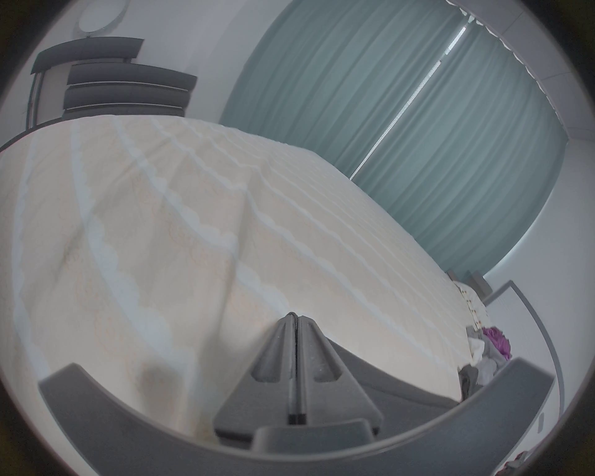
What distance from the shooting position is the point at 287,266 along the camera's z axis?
0.149 meters

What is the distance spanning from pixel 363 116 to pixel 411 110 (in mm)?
395

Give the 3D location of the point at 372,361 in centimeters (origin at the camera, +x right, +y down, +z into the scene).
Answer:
(7.0, 11.6, 11.9)

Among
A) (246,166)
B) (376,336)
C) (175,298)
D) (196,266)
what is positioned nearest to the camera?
(175,298)

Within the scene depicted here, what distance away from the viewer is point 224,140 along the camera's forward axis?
0.985 ft

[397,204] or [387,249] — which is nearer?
[387,249]

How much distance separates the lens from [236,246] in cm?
12.8

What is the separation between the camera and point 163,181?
0.429 ft

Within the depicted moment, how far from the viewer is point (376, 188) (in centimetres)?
122.6

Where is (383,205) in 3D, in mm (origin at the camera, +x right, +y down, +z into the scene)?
(735, -271, 1248)

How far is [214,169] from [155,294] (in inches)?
7.18

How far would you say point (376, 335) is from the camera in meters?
0.146

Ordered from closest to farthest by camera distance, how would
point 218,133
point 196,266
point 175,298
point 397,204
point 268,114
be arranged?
point 175,298 → point 196,266 → point 218,133 → point 397,204 → point 268,114

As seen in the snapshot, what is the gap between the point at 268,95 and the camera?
127.4cm

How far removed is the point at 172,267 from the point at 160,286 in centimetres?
1.5

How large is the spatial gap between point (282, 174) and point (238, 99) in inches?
74.63

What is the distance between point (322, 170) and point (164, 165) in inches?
22.78

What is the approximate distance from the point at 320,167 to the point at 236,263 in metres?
0.646

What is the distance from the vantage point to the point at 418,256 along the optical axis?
23.49 inches

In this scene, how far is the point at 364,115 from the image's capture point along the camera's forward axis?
104.6 centimetres

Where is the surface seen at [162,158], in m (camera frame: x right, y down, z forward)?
(-0.169, -0.100, 0.152)

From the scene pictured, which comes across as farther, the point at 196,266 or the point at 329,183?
the point at 329,183

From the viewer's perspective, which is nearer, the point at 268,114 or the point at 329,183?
the point at 329,183
